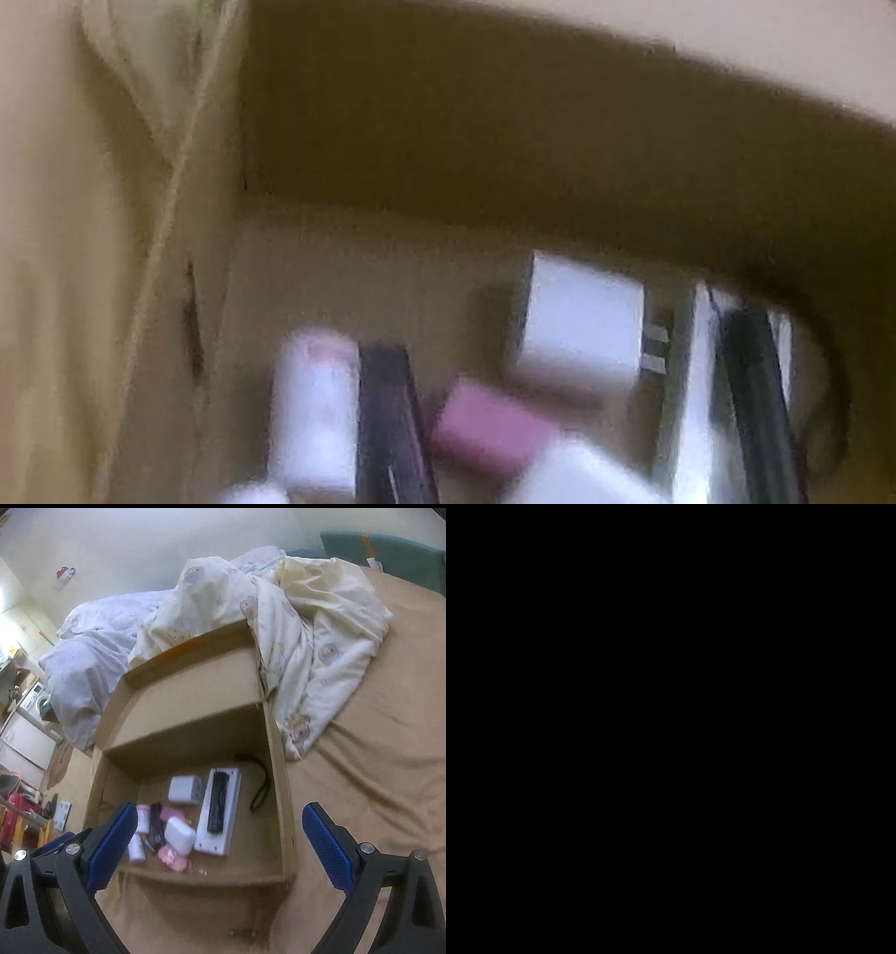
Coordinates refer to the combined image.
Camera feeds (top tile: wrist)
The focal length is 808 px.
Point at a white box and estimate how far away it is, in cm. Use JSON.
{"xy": [700, 452], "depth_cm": 25.6}
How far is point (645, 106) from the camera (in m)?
0.241
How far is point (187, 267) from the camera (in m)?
0.191
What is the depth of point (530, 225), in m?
0.303
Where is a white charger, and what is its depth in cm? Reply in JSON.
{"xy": [581, 330], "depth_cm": 26.3}
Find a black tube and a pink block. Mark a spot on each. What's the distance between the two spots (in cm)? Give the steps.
Black tube: at (401, 467), depth ≈ 24.8 cm
Pink block: at (490, 427), depth ≈ 25.6 cm
Offset across the image ≈ 3.1 cm
Depth offset = 25.6 - 24.8 = 0.8 cm
Distance = √(offset across the image² + depth offset²) = √(3.1² + 0.8²) = 3.2 cm
